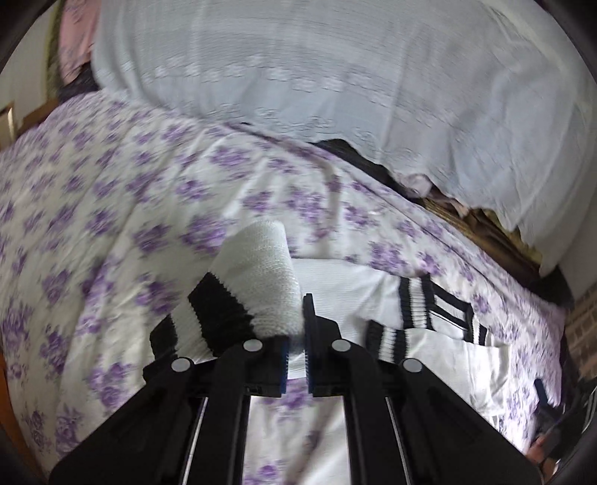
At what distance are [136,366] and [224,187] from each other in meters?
0.261

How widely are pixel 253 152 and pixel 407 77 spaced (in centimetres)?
37.7

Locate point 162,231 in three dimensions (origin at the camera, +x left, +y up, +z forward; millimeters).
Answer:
(161, 17, 245)

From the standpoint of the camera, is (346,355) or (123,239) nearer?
(346,355)

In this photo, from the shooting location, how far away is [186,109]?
478mm

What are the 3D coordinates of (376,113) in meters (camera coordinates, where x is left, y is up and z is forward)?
(-0.184, 0.298, 0.436)

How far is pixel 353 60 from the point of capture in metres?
0.362

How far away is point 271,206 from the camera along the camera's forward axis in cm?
32.2

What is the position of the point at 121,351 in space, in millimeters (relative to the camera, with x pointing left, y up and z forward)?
(151, -93, 140)

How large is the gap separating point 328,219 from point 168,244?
231 millimetres

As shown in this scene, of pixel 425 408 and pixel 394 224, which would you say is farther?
pixel 394 224

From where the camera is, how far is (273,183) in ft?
1.149

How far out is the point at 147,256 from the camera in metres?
0.214

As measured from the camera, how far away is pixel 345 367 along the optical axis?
7.1 cm

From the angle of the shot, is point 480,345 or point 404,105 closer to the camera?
point 480,345

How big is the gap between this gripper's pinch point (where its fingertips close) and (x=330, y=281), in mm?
160

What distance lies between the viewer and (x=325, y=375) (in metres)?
0.069

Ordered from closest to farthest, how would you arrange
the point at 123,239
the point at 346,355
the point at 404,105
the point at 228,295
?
1. the point at 346,355
2. the point at 228,295
3. the point at 123,239
4. the point at 404,105

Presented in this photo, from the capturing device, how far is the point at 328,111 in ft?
1.497

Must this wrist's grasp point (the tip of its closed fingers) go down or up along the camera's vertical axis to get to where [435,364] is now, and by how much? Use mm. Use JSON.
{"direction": "down", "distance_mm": 122}

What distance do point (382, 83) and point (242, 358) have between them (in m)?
0.543

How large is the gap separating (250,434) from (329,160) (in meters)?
0.451

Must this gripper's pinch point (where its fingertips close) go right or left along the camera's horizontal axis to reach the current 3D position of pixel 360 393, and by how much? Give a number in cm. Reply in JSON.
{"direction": "right", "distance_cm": 2.0}

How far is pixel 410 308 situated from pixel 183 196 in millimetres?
360

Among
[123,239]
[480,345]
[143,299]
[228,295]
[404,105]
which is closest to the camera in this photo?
[228,295]

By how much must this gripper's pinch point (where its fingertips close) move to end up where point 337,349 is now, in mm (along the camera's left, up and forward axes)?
(-15, -3, -54)

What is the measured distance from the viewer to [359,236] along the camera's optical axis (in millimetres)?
356
